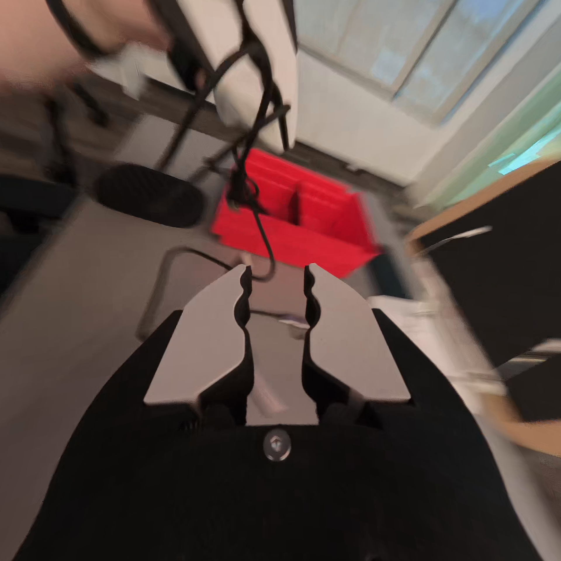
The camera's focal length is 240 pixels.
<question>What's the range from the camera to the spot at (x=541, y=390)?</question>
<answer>Approximately 25 cm.</answer>
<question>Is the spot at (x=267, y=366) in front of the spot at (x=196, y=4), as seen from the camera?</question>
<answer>Nope.</answer>
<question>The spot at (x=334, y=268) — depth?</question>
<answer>Approximately 48 cm.</answer>
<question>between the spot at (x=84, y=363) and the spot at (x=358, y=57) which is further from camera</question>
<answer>The spot at (x=358, y=57).</answer>
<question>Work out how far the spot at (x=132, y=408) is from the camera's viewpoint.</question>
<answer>Approximately 6 cm.</answer>
